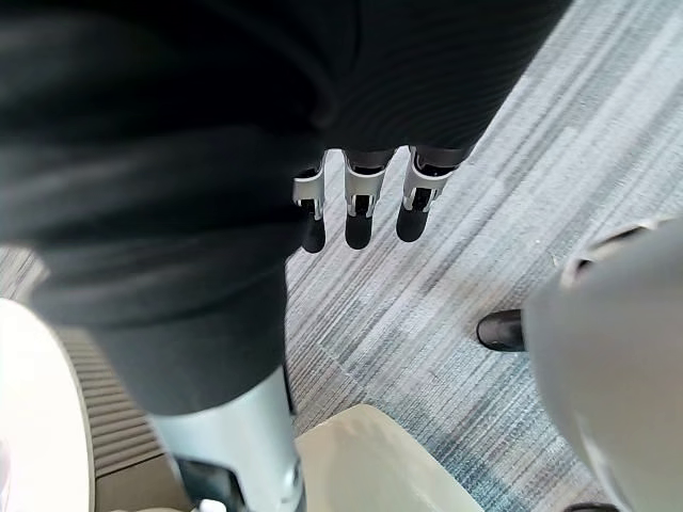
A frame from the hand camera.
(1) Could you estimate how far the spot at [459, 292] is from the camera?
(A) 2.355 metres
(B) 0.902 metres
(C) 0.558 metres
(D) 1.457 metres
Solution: C
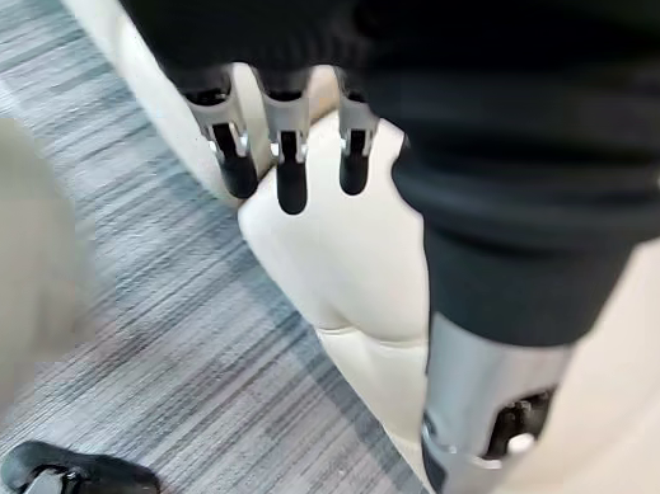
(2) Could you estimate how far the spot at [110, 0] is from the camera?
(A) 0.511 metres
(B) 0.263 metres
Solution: A
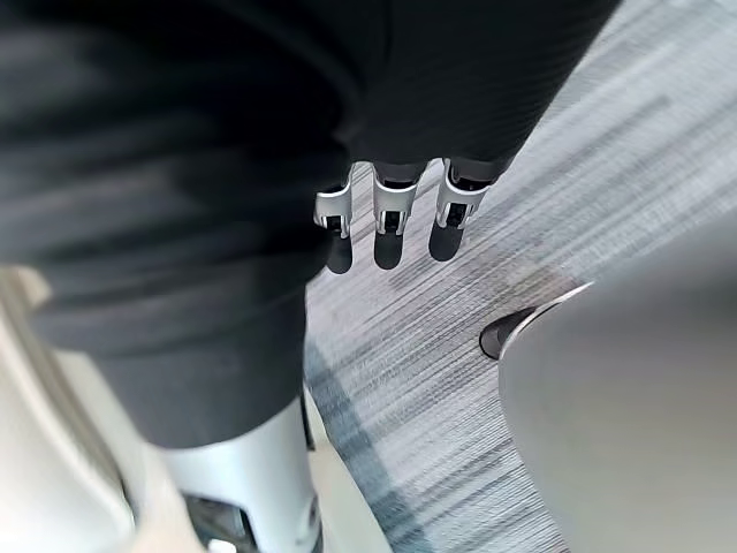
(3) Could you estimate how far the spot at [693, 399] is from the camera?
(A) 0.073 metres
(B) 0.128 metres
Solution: B
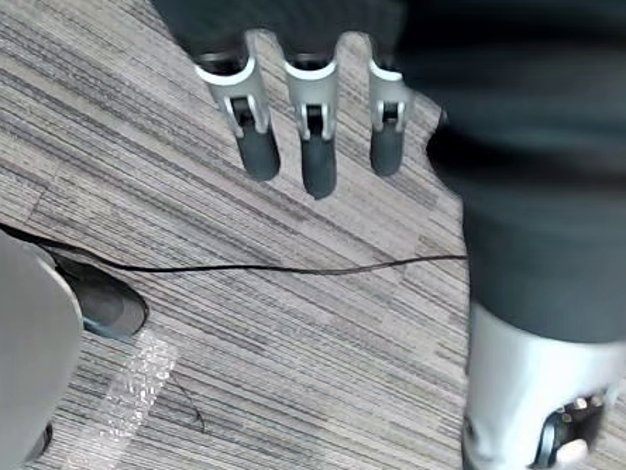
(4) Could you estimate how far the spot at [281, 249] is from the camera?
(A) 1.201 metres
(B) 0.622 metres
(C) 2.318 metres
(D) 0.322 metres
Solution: B
